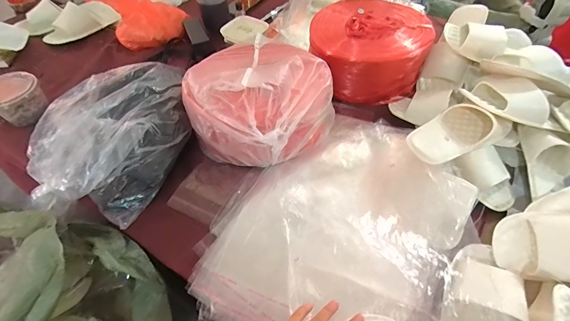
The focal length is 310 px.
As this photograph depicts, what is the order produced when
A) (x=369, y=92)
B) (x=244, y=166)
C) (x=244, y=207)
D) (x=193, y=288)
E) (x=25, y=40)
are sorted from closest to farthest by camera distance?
(x=193, y=288), (x=244, y=207), (x=244, y=166), (x=369, y=92), (x=25, y=40)

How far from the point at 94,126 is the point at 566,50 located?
1432mm

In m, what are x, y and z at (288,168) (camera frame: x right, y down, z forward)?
(0.007, 0.016, 0.600)

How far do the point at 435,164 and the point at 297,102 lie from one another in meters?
0.263

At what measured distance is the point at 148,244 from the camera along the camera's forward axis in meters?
0.539

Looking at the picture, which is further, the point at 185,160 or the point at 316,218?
the point at 185,160

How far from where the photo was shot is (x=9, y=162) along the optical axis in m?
0.713

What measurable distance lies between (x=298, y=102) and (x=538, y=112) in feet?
1.359

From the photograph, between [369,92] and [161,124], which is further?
[369,92]

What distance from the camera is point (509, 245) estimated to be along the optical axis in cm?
46.5

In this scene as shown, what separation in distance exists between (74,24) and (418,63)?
0.937m

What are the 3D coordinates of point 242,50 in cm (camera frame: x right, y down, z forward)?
(-9.2, -23.7, 66.0)

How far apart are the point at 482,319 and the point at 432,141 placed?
0.280 m

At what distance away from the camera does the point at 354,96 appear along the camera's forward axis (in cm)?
72.6

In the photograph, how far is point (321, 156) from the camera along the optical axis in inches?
24.00

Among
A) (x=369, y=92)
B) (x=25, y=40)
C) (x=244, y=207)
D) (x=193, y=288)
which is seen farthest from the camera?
(x=25, y=40)

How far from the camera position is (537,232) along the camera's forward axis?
1.467 feet

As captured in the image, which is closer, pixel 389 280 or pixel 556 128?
pixel 389 280

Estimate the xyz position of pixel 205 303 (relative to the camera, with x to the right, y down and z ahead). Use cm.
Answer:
(-12.3, 22.2, 47.6)

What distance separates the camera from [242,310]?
463mm

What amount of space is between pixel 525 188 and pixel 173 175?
2.168 ft

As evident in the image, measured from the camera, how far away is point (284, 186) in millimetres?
566

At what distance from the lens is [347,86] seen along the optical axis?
2.355 feet
